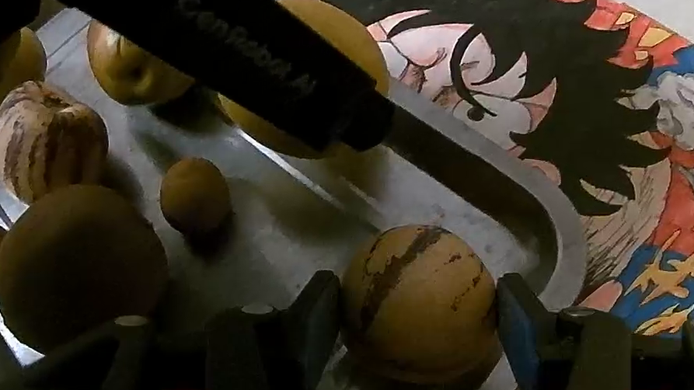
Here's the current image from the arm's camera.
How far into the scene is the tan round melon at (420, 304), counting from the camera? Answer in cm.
12.5
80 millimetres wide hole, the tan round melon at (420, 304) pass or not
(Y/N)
Y
